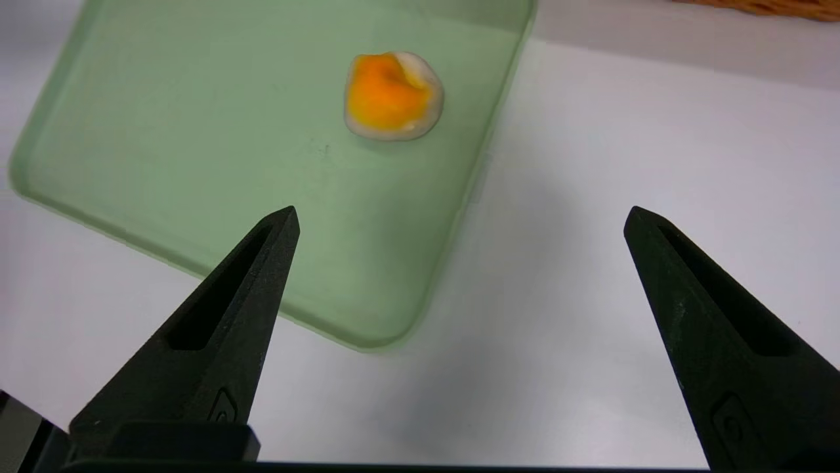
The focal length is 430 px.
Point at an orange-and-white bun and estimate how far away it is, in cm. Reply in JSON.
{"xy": [395, 89], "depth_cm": 24.8}
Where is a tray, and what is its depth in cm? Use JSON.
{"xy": [185, 136], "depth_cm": 32.8}
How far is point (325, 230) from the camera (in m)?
0.285
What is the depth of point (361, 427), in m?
0.256
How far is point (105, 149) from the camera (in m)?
0.345
